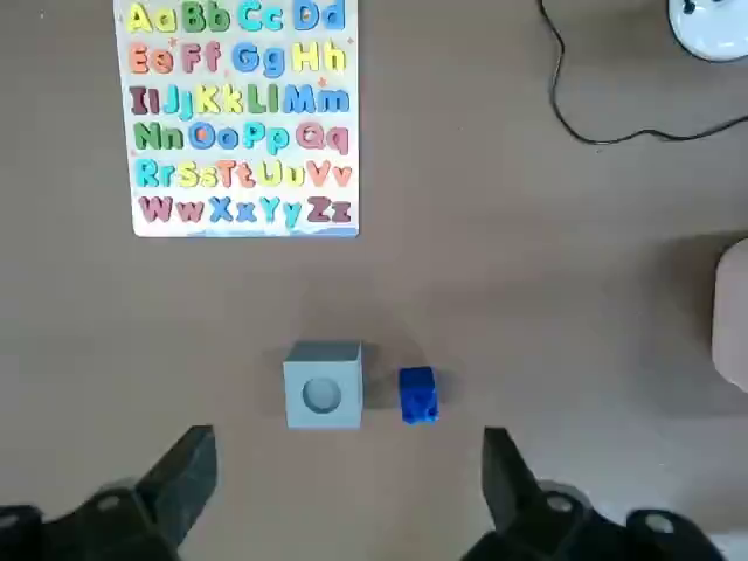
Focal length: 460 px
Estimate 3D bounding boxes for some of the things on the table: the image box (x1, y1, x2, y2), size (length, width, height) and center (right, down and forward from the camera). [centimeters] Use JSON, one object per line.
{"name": "light blue cube", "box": [284, 341, 363, 429], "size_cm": [9.6, 9.4, 7.5], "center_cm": [-6.1, 13.2, 59.4]}
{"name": "small blue block", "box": [399, 367, 439, 424], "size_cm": [4.7, 4.2, 8.4], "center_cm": [5.7, 14.5, 58.7]}

